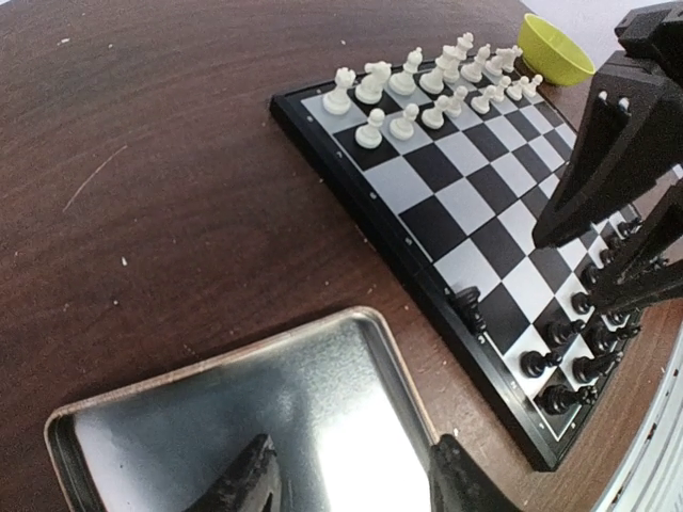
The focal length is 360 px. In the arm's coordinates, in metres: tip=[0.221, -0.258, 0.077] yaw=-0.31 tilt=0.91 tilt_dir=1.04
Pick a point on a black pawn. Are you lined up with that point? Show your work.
Black pawn: at (535, 363)
Spot straight below the gripper: (314, 442)
Gap right in the image ≈ 0.115 m
Gap up in the image ≈ 0.037 m
Image right, in the arm's axes = (cos(yaw), sin(yaw)) = (cos(-0.31), sin(-0.31)) = (0.952, -0.305)
Image up, in the arm's axes = (-sin(yaw), cos(yaw)) = (0.305, 0.952)
Move = gap right × image right + gap up × image up = 0.115 × (0.952, -0.305) + 0.037 × (0.305, 0.952) = (0.121, 0.000) m
Target = tip + move = (0.221, -0.258) + (0.121, 0.000) = (0.342, -0.258) m
Length of the move = √(0.121² + 0.000²) = 0.121 m
Lined up (within 0.02 m)? 0.121 ≥ 0.02, so no
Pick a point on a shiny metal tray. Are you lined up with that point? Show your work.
Shiny metal tray: at (326, 386)
Spot straight below the gripper: (314, 442)
Gap right in the image ≈ 0.005 m
Gap up in the image ≈ 0.027 m
Image right, in the arm's axes = (cos(yaw), sin(yaw)) = (cos(-0.31), sin(-0.31)) = (0.952, -0.305)
Image up, in the arm's axes = (-sin(yaw), cos(yaw)) = (0.305, 0.952)
Move = gap right × image right + gap up × image up = 0.005 × (0.952, -0.305) + 0.027 × (0.305, 0.952) = (0.013, 0.024) m
Target = tip + move = (0.221, -0.258) + (0.013, 0.024) = (0.234, -0.234) m
Length of the move = √(0.013² + 0.024²) = 0.027 m
Lined up (within 0.02 m)? 0.027 ≥ 0.02, so no
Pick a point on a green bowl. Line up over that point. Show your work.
Green bowl: at (553, 56)
Spot straight below the gripper: (314, 442)
Gap right in the image ≈ 0.237 m
Gap up in the image ≈ 0.362 m
Image right, in the arm's axes = (cos(yaw), sin(yaw)) = (cos(-0.31), sin(-0.31)) = (0.952, -0.305)
Image up, in the arm's axes = (-sin(yaw), cos(yaw)) = (0.305, 0.952)
Move = gap right × image right + gap up × image up = 0.237 × (0.952, -0.305) + 0.362 × (0.305, 0.952) = (0.336, 0.272) m
Target = tip + move = (0.221, -0.258) + (0.336, 0.272) = (0.557, 0.014) m
Length of the move = √(0.336² + 0.272²) = 0.432 m
Lined up already (within 0.02 m)? 0.432 ≥ 0.02, so no
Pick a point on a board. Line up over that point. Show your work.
Board: at (449, 200)
Spot straight below the gripper: (314, 442)
Gap right in the image ≈ 0.072 m
Gap up in the image ≈ 0.135 m
Image right, in the arm's axes = (cos(yaw), sin(yaw)) = (cos(-0.31), sin(-0.31)) = (0.952, -0.305)
Image up, in the arm's axes = (-sin(yaw), cos(yaw)) = (0.305, 0.952)
Move = gap right × image right + gap up × image up = 0.072 × (0.952, -0.305) + 0.135 × (0.305, 0.952) = (0.110, 0.107) m
Target = tip + move = (0.221, -0.258) + (0.110, 0.107) = (0.331, -0.151) m
Length of the move = √(0.110² + 0.107²) = 0.153 m
Lined up already (within 0.02 m)? 0.153 ≥ 0.02, so no
